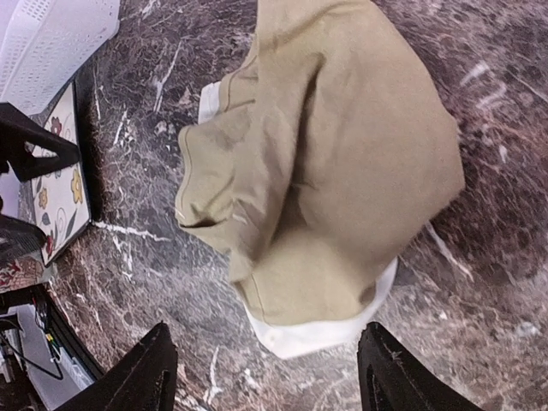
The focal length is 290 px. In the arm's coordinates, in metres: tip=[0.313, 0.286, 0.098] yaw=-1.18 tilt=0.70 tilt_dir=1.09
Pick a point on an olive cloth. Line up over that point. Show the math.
Olive cloth: pixel (322, 160)
Spot straight below the gripper: (321, 311)
Gap right in the picture ≈ 0.006 m
Gap up in the picture ≈ 0.075 m
Picture right, in the arm's axes = (cos(yaw), sin(yaw)) = (cos(-1.18), sin(-1.18)) = (0.381, -0.925)
Picture up, in the arm's axes = (-sin(yaw), cos(yaw)) = (0.925, 0.381)
Move = gap right × picture right + gap up × picture up = 0.006 × (0.381, -0.925) + 0.075 × (0.925, 0.381) = (0.072, 0.023) m
New position = tip + move = (0.313, 0.286) + (0.072, 0.023) = (0.385, 0.309) m
Length of the move = √(0.072² + 0.023²) = 0.076 m
Lined up to begin with (within 0.02 m)? 0.076 ≥ 0.02, so no
